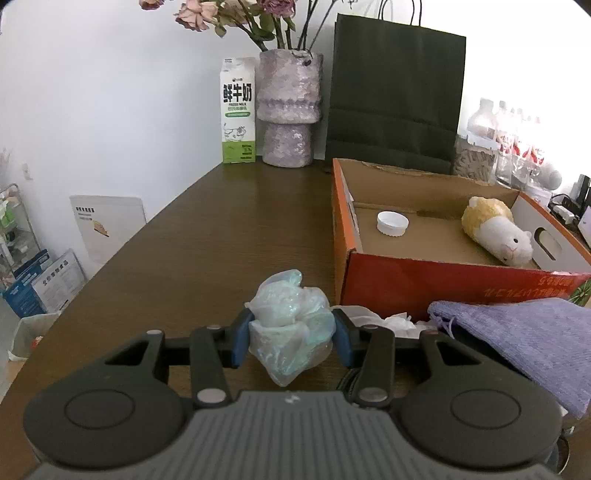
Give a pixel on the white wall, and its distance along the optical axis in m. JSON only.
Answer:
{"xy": [110, 92], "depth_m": 0.603}

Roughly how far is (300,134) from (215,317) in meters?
0.42

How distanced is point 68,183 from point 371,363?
1220 mm

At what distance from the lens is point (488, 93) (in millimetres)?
454

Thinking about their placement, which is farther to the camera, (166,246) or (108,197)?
(108,197)

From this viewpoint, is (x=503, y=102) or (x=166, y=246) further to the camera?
(x=503, y=102)

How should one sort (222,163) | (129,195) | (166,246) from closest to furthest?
(166,246) < (222,163) < (129,195)

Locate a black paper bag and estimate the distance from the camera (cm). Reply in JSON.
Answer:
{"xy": [395, 99], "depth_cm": 43.4}

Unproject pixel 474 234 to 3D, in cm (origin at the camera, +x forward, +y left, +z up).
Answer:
(31.4, -24.4, 1.7)

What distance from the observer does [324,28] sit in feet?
1.48

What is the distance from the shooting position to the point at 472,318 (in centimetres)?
14.9

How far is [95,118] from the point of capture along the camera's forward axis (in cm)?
65.5

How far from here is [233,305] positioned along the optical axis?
23.4 centimetres

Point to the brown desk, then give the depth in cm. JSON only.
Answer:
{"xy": [221, 229], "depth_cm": 33.9}

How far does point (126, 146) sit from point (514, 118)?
42.13 inches

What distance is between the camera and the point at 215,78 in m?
0.56

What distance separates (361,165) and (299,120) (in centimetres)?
19.5

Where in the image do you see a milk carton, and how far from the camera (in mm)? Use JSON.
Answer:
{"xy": [238, 110], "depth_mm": 510}

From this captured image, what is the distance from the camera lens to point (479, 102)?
476 mm

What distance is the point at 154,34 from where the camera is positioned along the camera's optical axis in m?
0.50

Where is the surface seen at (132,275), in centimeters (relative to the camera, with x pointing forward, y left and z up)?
(25.7, 17.2, -3.0)

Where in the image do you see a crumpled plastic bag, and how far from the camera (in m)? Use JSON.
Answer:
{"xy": [290, 328], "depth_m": 0.133}
